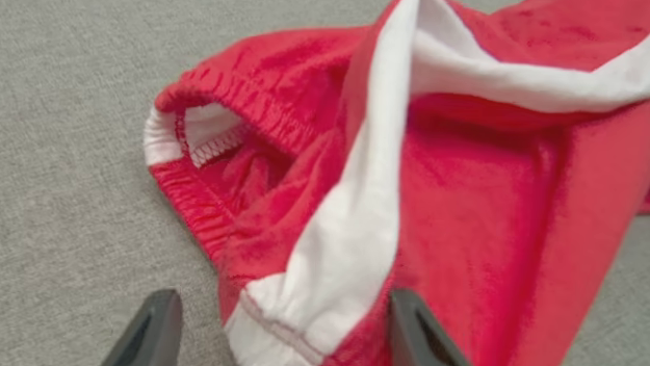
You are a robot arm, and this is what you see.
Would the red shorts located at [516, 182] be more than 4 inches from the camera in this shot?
yes

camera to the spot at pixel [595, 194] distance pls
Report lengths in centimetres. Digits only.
15.4

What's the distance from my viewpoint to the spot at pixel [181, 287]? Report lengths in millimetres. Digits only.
148

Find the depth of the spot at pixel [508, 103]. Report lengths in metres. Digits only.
0.160

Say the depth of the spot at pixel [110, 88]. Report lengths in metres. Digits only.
0.207

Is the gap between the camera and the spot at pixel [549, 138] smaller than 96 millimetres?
no

